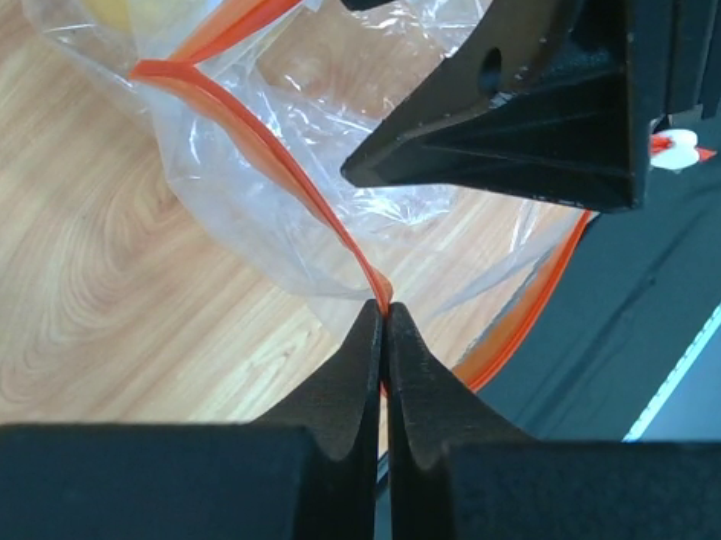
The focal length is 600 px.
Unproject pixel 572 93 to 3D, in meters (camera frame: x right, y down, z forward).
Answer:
(0.042, -0.035, 0.115)

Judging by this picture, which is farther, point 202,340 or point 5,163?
point 202,340

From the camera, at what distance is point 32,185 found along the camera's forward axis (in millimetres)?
253

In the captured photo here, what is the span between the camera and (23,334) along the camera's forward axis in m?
0.262

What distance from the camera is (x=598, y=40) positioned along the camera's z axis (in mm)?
87

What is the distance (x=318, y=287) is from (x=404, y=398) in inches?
8.16

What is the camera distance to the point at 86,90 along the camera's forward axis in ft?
0.830

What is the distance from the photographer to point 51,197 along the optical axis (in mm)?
256

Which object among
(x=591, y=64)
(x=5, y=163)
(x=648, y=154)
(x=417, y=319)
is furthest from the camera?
(x=417, y=319)

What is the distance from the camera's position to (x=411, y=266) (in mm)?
316

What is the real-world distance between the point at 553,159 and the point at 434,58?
0.612 feet

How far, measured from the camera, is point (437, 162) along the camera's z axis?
0.150 meters

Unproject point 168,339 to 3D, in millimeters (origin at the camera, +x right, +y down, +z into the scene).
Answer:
(-88, 32, 282)

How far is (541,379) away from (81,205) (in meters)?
0.262

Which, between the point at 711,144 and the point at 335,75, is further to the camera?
the point at 711,144

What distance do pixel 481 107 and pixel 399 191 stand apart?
0.652 ft

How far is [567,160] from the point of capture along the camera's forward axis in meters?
0.132

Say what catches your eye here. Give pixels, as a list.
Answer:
- zip strip [272, 157]
